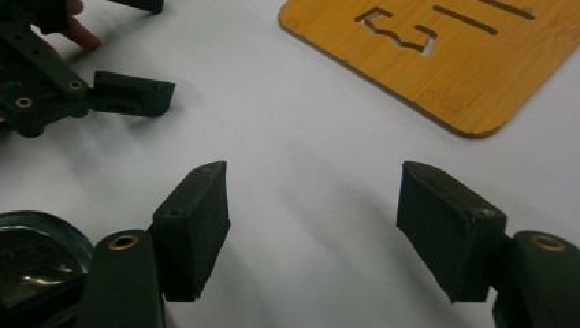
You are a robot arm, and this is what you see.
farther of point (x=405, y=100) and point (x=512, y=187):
point (x=405, y=100)
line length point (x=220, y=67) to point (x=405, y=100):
4.4 inches
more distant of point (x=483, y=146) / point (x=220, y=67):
point (x=220, y=67)
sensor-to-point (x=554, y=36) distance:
5.2 inches
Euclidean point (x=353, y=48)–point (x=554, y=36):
3.5 inches
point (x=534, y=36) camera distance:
5.3 inches
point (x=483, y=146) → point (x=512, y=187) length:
0.8 inches
